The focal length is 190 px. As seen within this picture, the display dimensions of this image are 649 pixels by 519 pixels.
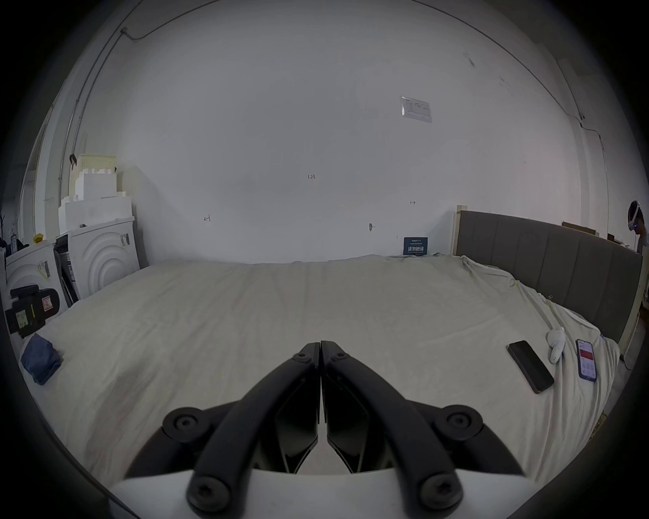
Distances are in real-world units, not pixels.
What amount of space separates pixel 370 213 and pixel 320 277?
532mm

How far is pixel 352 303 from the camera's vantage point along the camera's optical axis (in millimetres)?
567

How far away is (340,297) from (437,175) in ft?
3.403

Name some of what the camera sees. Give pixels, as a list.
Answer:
- white earbud case (555, 342)
- blue garment (40, 356)
- grey headboard (547, 260)

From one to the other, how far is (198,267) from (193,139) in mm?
809

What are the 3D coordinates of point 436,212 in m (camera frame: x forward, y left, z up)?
(1.092, -0.725, 0.308)

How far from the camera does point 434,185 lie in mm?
1043

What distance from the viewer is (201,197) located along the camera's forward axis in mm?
978

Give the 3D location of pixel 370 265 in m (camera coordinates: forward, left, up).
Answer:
(0.922, -0.222, -0.024)

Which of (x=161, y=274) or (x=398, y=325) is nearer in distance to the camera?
(x=398, y=325)

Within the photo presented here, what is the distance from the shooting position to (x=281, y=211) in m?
1.039

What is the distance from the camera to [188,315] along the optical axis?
1.510 feet

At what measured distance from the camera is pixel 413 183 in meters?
1.037

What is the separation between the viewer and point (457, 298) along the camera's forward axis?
54.2 cm

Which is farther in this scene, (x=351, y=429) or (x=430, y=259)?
(x=430, y=259)

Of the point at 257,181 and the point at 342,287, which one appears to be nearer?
the point at 342,287

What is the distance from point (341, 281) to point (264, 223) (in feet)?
1.925

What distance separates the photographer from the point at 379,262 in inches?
38.12
